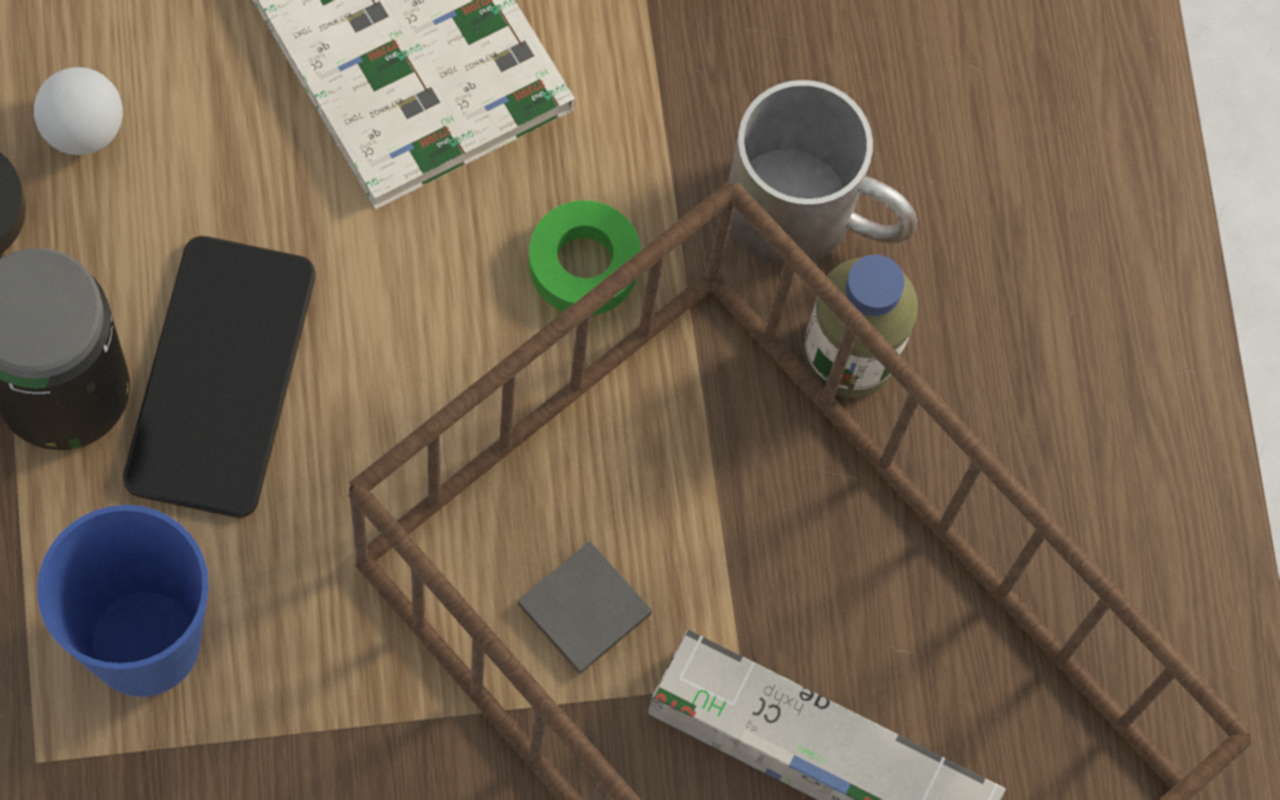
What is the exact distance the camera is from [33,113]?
174.9 centimetres

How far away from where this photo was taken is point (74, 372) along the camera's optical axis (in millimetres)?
1583

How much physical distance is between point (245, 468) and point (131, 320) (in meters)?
0.111

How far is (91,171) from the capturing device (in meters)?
1.740

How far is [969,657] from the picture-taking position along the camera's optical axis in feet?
5.509

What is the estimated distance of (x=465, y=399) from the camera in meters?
1.560

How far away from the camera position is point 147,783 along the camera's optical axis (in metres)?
1.630

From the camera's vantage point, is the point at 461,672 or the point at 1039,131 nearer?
the point at 461,672

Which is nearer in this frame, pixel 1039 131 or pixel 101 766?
pixel 101 766

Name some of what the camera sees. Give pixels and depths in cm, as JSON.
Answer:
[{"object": "cup", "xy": [126, 597], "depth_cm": 165.7}, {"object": "mug", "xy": [810, 162], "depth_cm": 176.5}]

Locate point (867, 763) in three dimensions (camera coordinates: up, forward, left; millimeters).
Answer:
(-192, 1615, -120)

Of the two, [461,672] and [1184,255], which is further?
[1184,255]

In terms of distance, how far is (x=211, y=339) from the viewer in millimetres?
1703

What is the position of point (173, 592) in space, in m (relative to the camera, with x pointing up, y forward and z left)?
(-0.103, 1.646, 0.251)

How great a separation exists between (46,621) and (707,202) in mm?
402

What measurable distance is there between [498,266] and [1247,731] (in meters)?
0.498

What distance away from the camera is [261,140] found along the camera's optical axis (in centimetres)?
175.2

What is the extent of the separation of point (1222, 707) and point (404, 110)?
0.573 m
